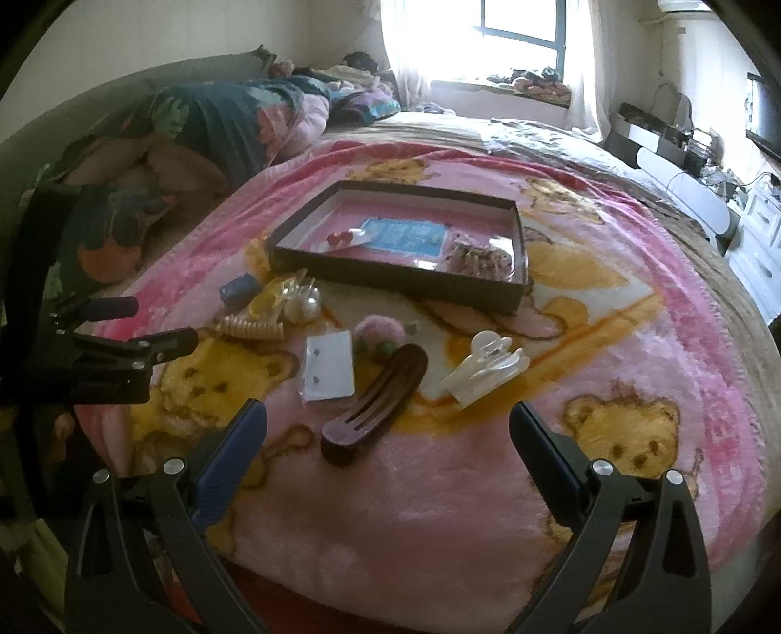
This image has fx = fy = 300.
Pushing the brown hair clip to the dark shallow tray at <390, 273> moves it, in depth from the camera, farther
The dark shallow tray at <390, 273> is the target; the vertical direction the brown hair clip needs to travel in the image is up.
